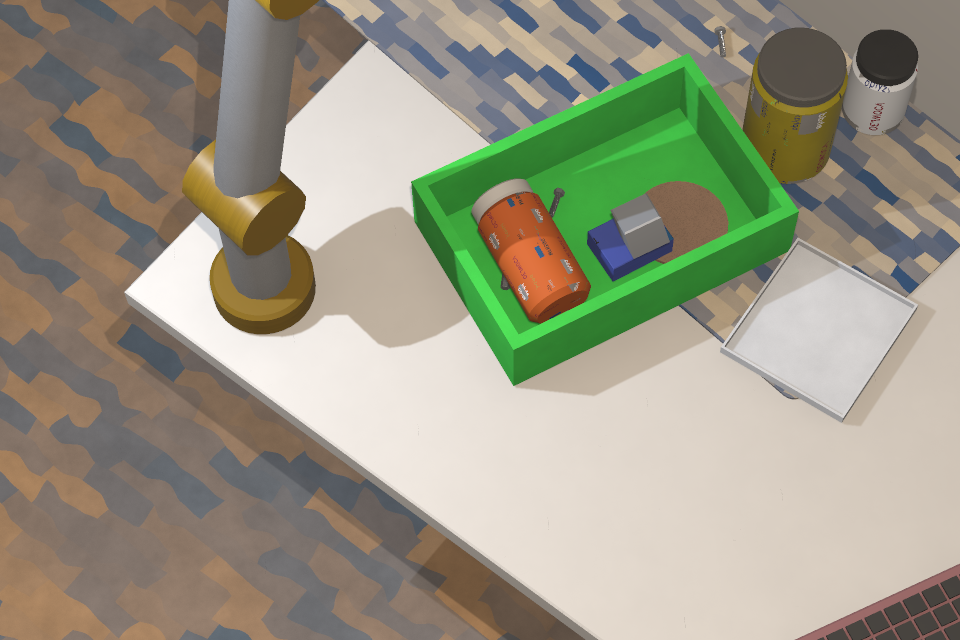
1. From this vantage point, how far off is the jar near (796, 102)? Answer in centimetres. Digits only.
199
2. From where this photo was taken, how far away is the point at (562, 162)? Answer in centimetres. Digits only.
213
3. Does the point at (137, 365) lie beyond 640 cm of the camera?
No.
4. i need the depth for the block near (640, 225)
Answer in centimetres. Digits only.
200
